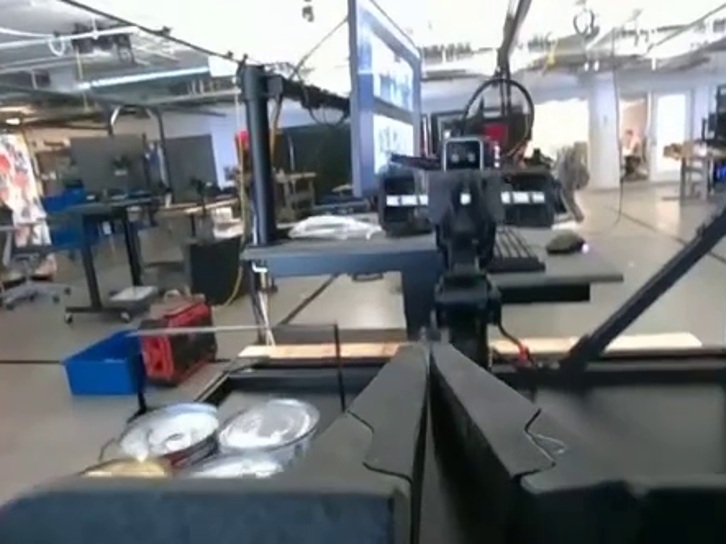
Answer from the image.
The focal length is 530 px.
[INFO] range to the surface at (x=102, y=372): 10 ft
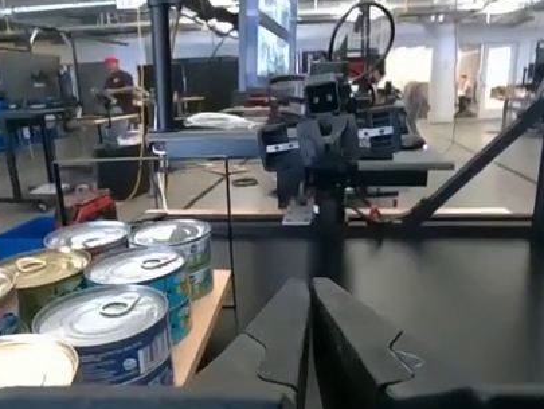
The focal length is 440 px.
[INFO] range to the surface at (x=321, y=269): 2 ft
